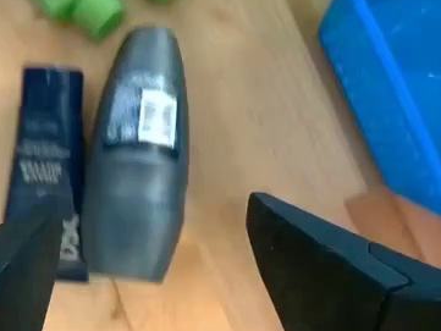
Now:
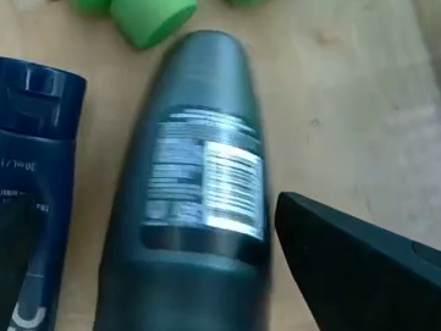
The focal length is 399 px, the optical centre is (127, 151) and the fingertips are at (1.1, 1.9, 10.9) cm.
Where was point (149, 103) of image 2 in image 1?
[112, 76]
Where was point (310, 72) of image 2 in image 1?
[213, 40]
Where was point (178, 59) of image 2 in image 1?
[130, 47]
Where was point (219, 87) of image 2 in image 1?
[157, 61]
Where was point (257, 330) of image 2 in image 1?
[175, 194]
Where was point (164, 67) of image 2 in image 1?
[121, 53]
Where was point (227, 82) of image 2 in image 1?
[163, 57]
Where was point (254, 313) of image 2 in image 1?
[174, 183]
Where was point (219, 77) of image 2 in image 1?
[157, 55]
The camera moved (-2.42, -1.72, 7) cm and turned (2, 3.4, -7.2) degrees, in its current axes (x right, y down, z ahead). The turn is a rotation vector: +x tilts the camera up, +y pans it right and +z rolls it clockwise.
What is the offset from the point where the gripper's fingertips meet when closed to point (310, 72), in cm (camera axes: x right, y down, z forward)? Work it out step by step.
Same point in image 1: (213, 40)
Lens distortion: small
Corrected for the turn = (213, 40) rotated by (-2, -3.4, 7.2) degrees = (200, 66)
Disparity in x = 200 - 310 = -110 px
Pixels from centre = 200 - 127 = 73 px
Depth = (focal length * move right - pixels from centre * move ahead) / disparity = (399 * (-2.42) - 73 * 7) / (-110) = (-965.58 - 511) / (-110) = -1476.58 / (-110) = 13.4 cm
Right of the camera = (x - centre x) * depth / focal length = (310 - 127) * 13.4 / 399 = 6.1 cm
Down from the camera = (y - centre y) * depth / focal length = (72 - 151) * 13.4 / 399 = -2.7 cm
From the fingertips = (right, down, depth) - fingertips = (6.1, -2.7, 13.4) - (1.1, 1.9, 10.9) = (5.0, -4.6, 2.5) cm
If I closed now, would that point be between the fingertips? no
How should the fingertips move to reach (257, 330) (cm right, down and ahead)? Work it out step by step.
Same point in image 1: (175, 194)
Lens distortion: small
Corrected for the turn = (175, 194) rotated by (-2, -3.4, 7.2) degrees = (145, 212)
Disparity in y = 212 - 330 = -118 px
Pixels from centre = 212 - 151 = 61 px
Depth = (focal length * move down - pixels from centre * move ahead) / disparity = (399 * (-1.72) - 61 * 7) / (-118) = (-686.28 - 427) / (-118) = -1113.28 / (-118) = 9.4 cm
Right of the camera = (x - centre x) * depth / focal length = (257 - 127) * 9.4 / 399 = 3.1 cm
Down from the camera = (y - centre y) * depth / focal length = (330 - 151) * 9.4 / 399 = 4.2 cm
From the fingertips = (right, down, depth) - fingertips = (3.1, 4.2, 9.4) - (1.1, 1.9, 10.9) = (2.0, 2.3, -1.5) cm
If I closed now, would that point be between the fingertips? maybe
